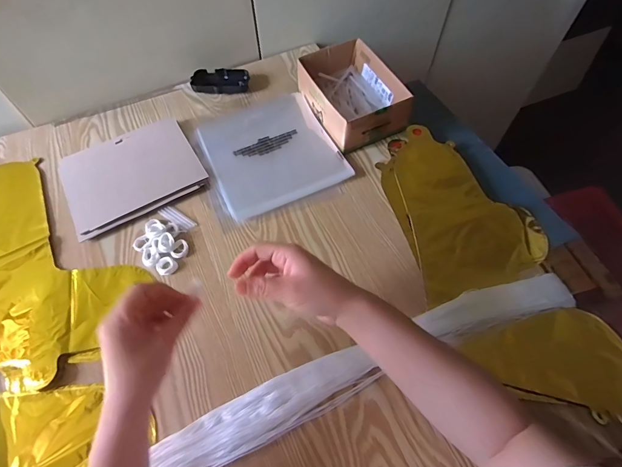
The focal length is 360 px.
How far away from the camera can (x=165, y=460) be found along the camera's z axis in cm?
37.2

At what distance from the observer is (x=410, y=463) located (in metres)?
0.392

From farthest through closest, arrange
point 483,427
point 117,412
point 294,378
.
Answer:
point 294,378 → point 483,427 → point 117,412

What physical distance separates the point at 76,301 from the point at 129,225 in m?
0.133

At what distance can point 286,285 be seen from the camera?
31.4cm

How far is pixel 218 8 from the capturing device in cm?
65.8

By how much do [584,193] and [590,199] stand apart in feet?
0.064

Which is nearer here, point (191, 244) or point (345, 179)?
point (191, 244)

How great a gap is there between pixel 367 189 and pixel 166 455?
441 mm

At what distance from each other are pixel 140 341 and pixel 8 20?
0.569m

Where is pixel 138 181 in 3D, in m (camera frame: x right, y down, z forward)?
(-0.284, -0.086, 0.570)

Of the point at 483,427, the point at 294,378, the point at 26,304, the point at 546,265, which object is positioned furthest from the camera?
the point at 546,265

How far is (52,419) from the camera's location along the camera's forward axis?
15.87 inches

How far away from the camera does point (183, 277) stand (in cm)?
49.5

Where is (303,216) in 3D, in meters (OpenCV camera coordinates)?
(-0.013, -0.027, 0.551)

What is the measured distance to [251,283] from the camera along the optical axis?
0.318 meters

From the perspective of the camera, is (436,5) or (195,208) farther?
(436,5)

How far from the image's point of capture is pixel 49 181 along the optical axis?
22.76 inches

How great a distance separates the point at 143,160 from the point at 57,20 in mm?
259

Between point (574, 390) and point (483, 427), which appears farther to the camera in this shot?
point (574, 390)

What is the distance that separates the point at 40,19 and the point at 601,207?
1231 mm

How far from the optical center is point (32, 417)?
0.402 metres

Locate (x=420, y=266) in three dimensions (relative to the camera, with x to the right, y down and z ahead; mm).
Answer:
(152, 46, 509)
